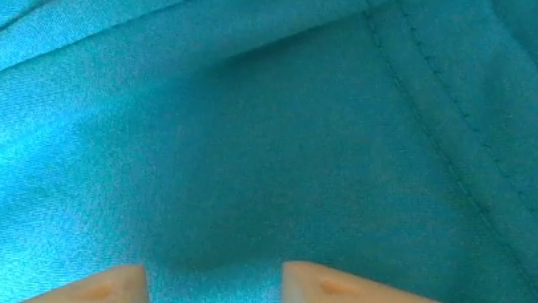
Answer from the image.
Along the camera's viewing axis, the wrinkled teal cloth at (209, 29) is 10.5 centimeters out.
To center the wrinkled teal cloth on the tool axis, the gripper moves 0.1 centimeters to the left and 3.8 centimeters up.
